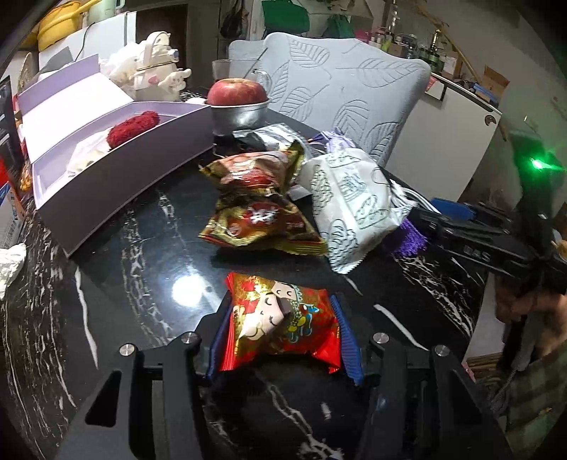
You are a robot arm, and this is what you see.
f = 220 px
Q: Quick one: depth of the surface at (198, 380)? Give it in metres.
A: I'd estimate 0.062 metres.
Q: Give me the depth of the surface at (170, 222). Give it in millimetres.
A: 166 millimetres.
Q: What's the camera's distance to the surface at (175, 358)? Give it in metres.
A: It's 0.063 metres away.
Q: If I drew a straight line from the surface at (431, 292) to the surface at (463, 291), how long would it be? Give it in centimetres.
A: Roughly 4.7 centimetres in a straight line.
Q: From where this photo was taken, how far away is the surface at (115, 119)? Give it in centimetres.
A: 25.7 centimetres, roughly.
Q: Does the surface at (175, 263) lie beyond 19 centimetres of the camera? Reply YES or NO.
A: NO
